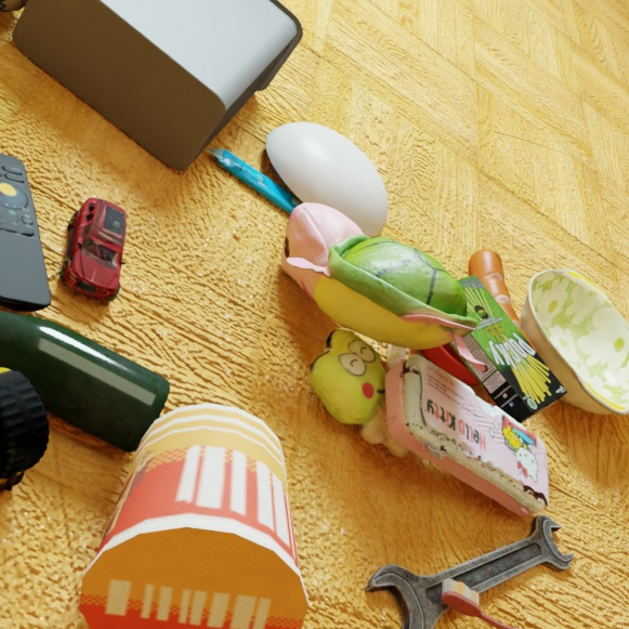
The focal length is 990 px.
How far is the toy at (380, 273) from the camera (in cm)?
83.5
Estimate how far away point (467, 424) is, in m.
0.822
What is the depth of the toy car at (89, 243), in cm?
74.0
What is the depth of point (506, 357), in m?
0.931
